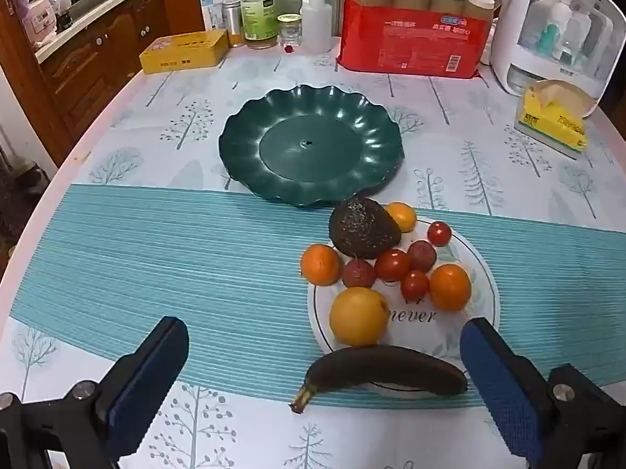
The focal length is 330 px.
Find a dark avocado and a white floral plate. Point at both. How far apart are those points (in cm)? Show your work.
Dark avocado: pixel (363, 230), depth ≈ 31.0 cm
White floral plate: pixel (417, 325), depth ≈ 30.1 cm
Offset in the image plane ≈ 10.6 cm
Depth offset = 31.0 - 30.1 = 0.9 cm
Total distance = √(offset in the image plane² + depth offset²) = √(10.6² + 0.9²) = 10.6 cm
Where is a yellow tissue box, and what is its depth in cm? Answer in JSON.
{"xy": [188, 50], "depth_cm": 56.0}
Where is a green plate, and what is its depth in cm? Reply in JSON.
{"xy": [302, 145], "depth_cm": 43.5}
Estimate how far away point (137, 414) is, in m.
0.069
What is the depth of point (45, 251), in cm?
33.8
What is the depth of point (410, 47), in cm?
51.3
